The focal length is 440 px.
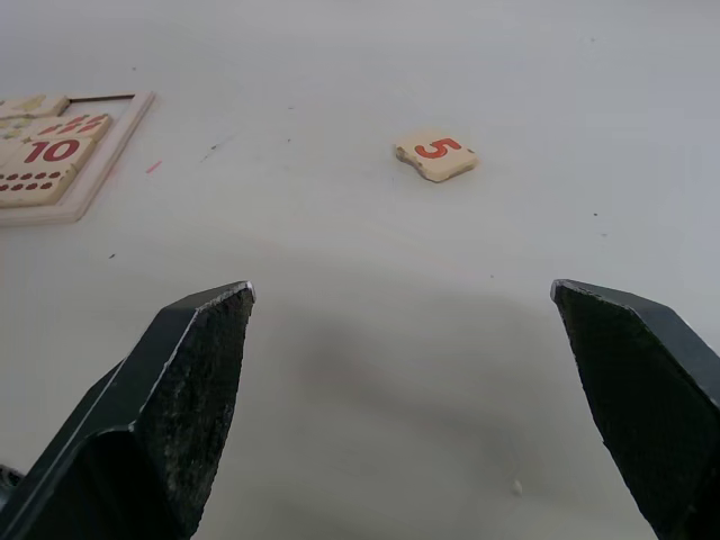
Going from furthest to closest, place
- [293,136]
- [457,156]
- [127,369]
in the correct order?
1. [293,136]
2. [457,156]
3. [127,369]

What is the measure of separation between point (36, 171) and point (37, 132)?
0.156 feet

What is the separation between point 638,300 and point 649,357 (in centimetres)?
1.3

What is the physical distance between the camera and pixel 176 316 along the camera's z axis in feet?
0.236

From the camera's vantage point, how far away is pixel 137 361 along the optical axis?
0.063m

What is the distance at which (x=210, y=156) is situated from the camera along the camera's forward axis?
0.221m

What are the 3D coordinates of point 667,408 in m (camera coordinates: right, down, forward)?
(0.046, 0.021, 0.064)

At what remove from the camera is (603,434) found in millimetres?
80

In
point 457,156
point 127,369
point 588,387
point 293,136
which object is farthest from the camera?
point 293,136

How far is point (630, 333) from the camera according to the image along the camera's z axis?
0.073 m

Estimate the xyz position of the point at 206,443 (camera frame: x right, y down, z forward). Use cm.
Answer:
(-2.5, 2.9, 7.2)

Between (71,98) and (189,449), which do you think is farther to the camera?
(71,98)

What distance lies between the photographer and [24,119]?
253mm

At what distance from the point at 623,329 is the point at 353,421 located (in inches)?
2.76

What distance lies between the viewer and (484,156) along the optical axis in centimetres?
20.7

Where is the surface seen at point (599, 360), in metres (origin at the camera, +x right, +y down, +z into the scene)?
(0.046, 0.017, 0.082)

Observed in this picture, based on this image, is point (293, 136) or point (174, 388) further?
point (293, 136)

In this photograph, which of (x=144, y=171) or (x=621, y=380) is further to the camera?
(x=144, y=171)

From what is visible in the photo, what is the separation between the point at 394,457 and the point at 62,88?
317 millimetres

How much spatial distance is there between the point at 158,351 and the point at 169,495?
0.020 metres

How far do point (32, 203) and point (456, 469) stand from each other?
0.207 metres

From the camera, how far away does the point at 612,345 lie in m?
0.078

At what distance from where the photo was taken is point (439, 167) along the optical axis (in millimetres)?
195
